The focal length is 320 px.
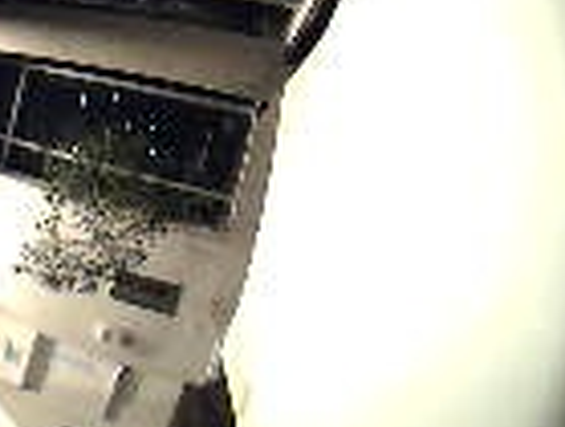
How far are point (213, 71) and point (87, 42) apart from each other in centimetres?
107.2

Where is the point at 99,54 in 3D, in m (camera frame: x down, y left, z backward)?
(-1.222, 1.368, -1.950)

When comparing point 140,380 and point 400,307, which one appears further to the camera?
point 140,380

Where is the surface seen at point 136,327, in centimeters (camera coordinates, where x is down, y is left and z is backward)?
(122.0, 133.1, -297.8)

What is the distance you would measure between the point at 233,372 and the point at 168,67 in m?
2.159

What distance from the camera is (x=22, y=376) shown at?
2672 mm

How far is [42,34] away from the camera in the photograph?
170.5 centimetres

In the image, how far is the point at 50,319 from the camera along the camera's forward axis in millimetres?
2681

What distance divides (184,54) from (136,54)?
15.65 inches

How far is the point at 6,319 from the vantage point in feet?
8.466

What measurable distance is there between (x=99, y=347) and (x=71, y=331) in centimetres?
33.7

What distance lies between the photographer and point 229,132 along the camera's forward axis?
136.85 inches

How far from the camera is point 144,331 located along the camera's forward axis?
300.8 centimetres

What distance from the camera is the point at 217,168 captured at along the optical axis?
3484mm

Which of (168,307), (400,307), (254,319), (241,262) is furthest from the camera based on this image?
(168,307)

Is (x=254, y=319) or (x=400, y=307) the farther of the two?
(x=254, y=319)

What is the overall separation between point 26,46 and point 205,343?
10.975ft

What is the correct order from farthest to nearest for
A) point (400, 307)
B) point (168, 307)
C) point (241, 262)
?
point (168, 307) → point (241, 262) → point (400, 307)

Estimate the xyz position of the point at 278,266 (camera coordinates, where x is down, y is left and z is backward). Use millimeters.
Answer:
(125, 6, -800)

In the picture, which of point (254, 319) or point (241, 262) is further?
point (241, 262)

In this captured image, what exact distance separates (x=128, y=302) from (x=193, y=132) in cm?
193.9

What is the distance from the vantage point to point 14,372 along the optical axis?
2657mm

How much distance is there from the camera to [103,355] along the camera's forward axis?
2896 mm
